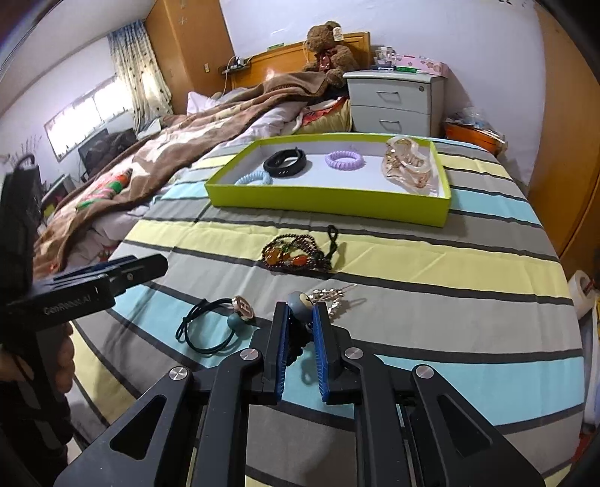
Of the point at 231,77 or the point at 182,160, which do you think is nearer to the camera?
the point at 182,160

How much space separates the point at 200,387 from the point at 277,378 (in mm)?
26

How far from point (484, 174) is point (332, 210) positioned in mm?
244

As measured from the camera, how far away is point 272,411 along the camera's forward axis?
11.7 cm

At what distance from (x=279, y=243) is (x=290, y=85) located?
1113mm

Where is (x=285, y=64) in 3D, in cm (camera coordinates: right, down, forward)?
(-9.9, -143.4, 134.2)

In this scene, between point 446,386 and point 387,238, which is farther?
point 387,238

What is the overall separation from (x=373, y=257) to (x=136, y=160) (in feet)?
4.056

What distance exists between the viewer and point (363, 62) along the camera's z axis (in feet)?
3.129

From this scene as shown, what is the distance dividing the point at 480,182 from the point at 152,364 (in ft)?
1.366

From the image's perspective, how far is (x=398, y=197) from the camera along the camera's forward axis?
0.185 metres

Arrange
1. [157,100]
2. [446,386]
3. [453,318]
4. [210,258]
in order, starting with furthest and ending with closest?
1. [157,100]
2. [210,258]
3. [453,318]
4. [446,386]

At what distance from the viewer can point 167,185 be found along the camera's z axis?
562 millimetres

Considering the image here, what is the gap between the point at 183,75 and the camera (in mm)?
1489

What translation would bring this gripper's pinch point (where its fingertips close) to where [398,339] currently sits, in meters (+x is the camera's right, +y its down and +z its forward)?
(0.064, 0.021, 0.005)

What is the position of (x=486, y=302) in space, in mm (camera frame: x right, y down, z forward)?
(144, 39, 130)

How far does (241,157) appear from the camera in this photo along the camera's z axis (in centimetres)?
32.7

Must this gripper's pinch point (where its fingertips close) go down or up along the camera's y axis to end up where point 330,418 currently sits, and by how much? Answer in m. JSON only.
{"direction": "down", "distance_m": 0.061}

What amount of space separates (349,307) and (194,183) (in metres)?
0.341

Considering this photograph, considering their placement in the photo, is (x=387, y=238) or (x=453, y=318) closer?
(x=453, y=318)

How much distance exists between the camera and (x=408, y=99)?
720 mm

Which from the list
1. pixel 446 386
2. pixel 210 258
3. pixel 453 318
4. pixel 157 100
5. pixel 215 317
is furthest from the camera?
pixel 157 100

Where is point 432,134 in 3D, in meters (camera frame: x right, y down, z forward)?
(0.600, -0.524, 0.809)

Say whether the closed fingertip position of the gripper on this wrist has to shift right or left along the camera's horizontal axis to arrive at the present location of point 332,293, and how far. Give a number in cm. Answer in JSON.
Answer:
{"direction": "right", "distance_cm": 2.4}

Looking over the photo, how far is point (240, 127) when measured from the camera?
798 millimetres

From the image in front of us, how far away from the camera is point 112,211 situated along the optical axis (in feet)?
1.585

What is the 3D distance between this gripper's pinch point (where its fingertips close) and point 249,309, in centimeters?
5.4
